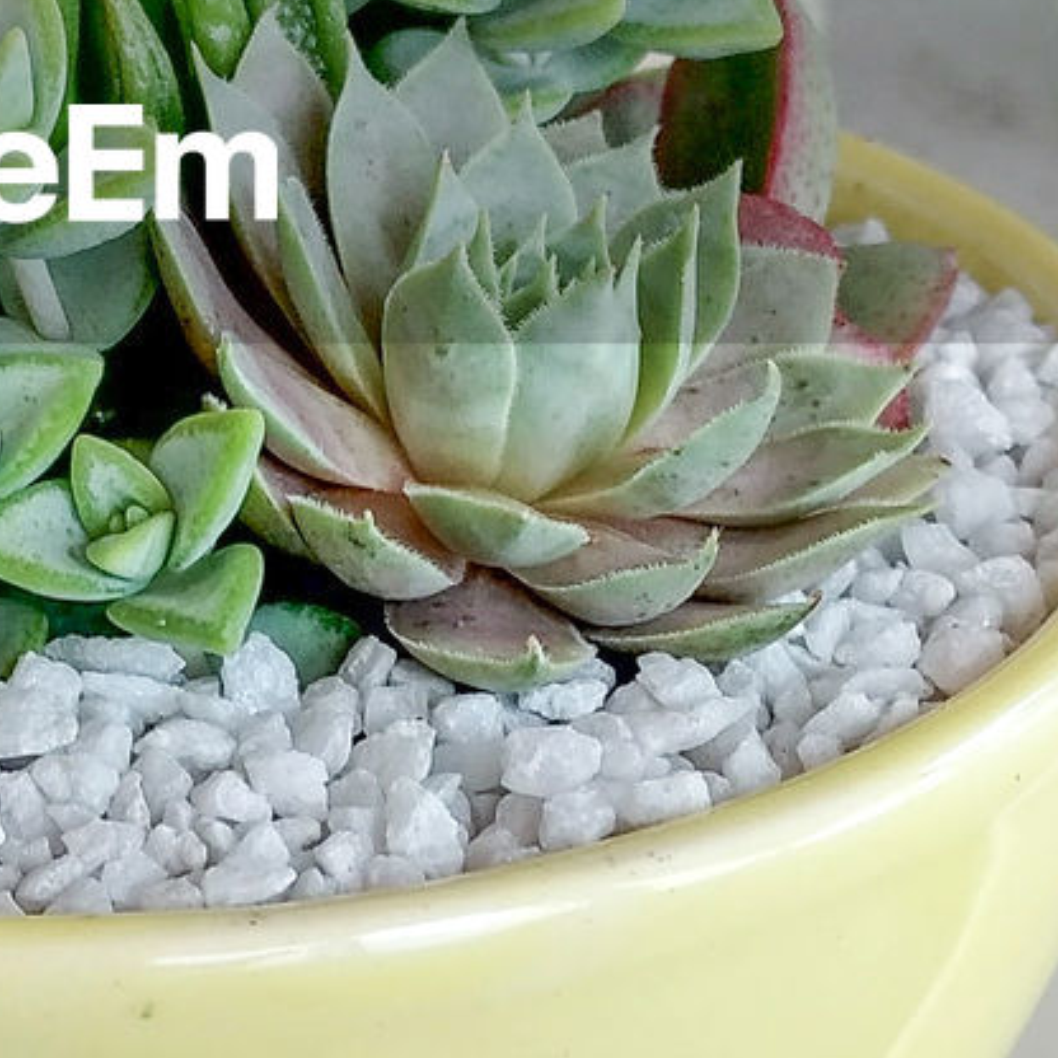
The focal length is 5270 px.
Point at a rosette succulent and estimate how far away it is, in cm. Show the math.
Pixel: (537, 372)
Opposite edges: (212, 113), (845, 555)
Size in pixels = √((845 − 212)² + (555 − 113)²) = 772 px
Actual size ≈ 5.7 cm
Distance = focal length × actual size / size in pixels = 5270 × 5.7 / 772 = 38.9 cm
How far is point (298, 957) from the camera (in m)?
0.353
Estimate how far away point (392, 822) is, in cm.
37.2
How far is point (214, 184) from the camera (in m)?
0.392
